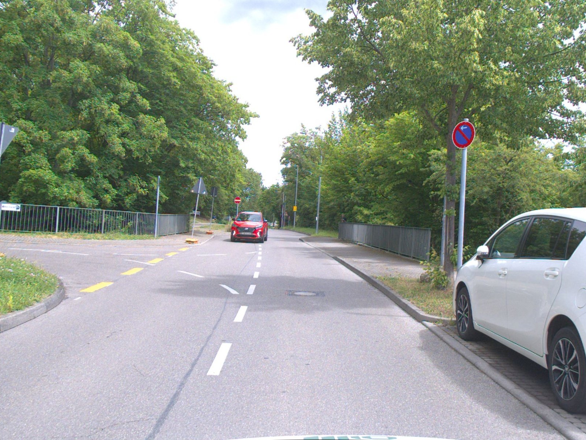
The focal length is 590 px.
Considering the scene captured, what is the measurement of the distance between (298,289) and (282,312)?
3024 millimetres

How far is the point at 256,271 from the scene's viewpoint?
1626 centimetres

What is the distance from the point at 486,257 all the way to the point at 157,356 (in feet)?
12.9

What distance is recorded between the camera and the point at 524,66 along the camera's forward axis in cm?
1009

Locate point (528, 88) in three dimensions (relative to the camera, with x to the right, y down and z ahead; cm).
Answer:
(446, -237, 1101)

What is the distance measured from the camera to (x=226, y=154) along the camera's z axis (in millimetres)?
34845

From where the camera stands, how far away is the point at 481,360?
21.0 ft

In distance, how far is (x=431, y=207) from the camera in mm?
24113

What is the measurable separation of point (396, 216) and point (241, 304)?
19327 mm

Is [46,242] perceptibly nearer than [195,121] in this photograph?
Yes

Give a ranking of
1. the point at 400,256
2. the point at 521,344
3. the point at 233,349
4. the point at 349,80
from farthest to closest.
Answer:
1. the point at 400,256
2. the point at 349,80
3. the point at 233,349
4. the point at 521,344

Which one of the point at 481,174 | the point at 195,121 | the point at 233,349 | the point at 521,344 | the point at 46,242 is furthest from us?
the point at 195,121

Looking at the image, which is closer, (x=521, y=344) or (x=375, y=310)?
(x=521, y=344)

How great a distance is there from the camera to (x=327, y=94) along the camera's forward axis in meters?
12.9

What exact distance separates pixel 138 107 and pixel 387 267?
1905cm

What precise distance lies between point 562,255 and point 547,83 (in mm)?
6442

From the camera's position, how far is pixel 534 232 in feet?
19.0

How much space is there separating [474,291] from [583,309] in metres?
2.60

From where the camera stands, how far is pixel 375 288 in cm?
1282

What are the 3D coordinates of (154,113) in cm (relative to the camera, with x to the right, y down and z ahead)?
(-788, -577, 3414)

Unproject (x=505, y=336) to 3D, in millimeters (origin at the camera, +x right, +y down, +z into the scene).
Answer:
(2289, 1189, 6281)

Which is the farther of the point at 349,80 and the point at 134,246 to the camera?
the point at 134,246

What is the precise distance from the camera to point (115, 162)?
94.5 feet
